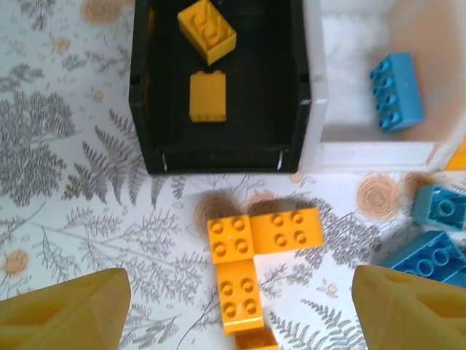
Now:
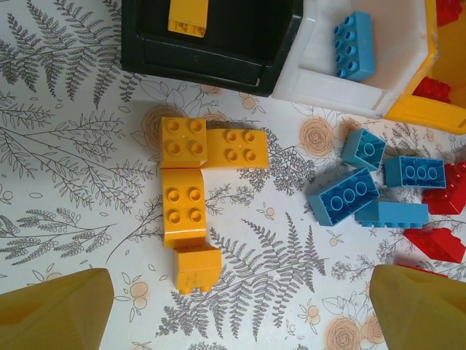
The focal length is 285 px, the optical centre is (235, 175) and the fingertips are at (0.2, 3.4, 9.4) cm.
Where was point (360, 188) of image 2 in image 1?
[440, 257]
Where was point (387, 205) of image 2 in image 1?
out of view
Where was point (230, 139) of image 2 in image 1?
[278, 224]
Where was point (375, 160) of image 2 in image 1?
[456, 219]
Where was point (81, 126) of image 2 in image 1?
[144, 227]
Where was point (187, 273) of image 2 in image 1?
out of view
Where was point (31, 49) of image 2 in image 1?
[100, 167]
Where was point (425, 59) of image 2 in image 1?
out of view
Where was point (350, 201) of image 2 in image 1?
[428, 274]
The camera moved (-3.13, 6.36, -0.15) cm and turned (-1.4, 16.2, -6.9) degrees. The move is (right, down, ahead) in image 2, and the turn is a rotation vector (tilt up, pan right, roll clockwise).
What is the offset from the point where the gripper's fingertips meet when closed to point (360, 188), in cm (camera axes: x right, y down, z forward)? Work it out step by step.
Same point in image 1: (440, 257)
Lens distortion: small
With the camera's turn undone = (440, 257) rotated by (1.4, -16.2, 6.9) degrees = (327, 255)
Disparity in y = 255 − 188 = 67 px
Pixels from centre = 255 − 175 = 80 px
Depth = (focal length × move down − pixels from centre × move ahead) / disparity = (285 × 6.36 − 80 × (-0.15)) / 67 = (1812.6 − (-12)) / 67 = 1824.6 / 67 = 27.2 cm
Right of the camera ≈ 12.1 cm
Down from the camera ≈ 1.3 cm
Offset = (right, down, depth) − fingertips = (12.1, 1.3, 27.2) − (0.2, 3.4, 9.4) = (11.9, -2.1, 17.8) cm
Between the fingers? no
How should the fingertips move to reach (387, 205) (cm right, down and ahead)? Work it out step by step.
Same point in image 1: out of view, so can't triangulate
Depth by eye ≈ 26.3 cm
Right of the camera ≈ 14.2 cm
Down from the camera ≈ 2.8 cm
Offset = (right, down, depth) − fingertips = (14.2, 2.8, 26.3) − (0.2, 3.4, 9.4) = (14.0, -0.6, 16.9) cm
Between the fingers? no
